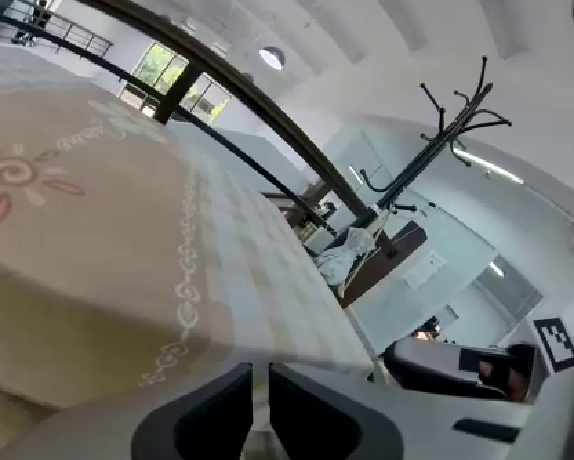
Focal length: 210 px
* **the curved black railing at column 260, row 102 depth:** 75.2 cm
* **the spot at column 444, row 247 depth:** 322.6 cm
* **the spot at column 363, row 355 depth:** 28.5 cm
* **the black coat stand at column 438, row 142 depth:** 68.3 cm
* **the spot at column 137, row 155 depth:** 25.1 cm
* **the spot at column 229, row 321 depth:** 14.7 cm
